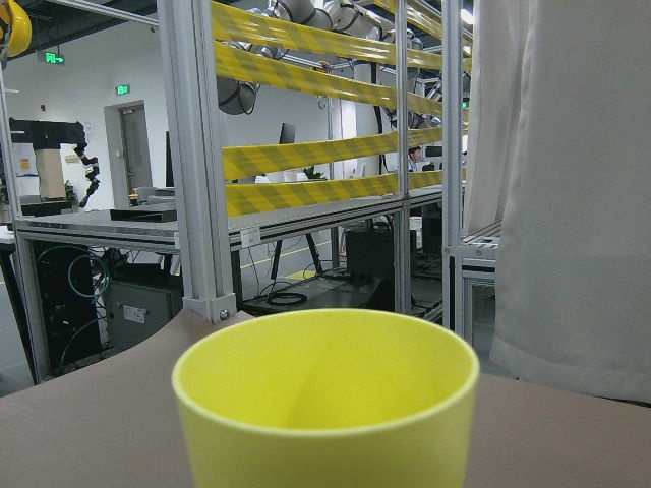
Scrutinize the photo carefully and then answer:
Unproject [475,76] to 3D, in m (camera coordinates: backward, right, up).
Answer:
(-1.029, 0.327, 0.369)

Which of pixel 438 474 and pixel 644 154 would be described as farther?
pixel 644 154

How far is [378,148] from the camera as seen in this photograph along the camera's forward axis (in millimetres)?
2063

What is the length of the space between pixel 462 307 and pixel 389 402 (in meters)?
0.81

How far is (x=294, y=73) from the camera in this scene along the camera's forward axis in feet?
5.08

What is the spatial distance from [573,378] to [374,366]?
797 millimetres

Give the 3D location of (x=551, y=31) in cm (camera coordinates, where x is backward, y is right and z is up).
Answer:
(-76.5, 36.8, 35.0)

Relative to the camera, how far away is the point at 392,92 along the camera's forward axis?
2.14 meters

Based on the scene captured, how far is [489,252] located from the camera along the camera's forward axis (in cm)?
88.4

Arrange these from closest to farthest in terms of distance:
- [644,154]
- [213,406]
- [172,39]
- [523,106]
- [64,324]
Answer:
1. [213,406]
2. [172,39]
3. [644,154]
4. [523,106]
5. [64,324]

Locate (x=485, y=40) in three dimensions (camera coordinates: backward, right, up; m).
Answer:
(-1.018, 0.346, 0.445)

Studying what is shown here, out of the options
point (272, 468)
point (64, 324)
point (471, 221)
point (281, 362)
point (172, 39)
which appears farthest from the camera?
point (64, 324)

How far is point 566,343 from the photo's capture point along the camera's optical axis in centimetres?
81.4

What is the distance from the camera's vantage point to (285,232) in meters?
1.49

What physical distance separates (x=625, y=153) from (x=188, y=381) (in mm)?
821

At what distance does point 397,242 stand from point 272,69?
1.09 metres

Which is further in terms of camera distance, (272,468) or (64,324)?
(64,324)

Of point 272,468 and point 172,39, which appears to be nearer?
point 272,468

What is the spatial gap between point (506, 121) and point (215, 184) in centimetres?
90.5

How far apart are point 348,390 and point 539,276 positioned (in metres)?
0.75

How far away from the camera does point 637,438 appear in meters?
0.23

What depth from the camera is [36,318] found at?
81.00 inches

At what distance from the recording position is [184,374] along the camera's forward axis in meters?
0.12
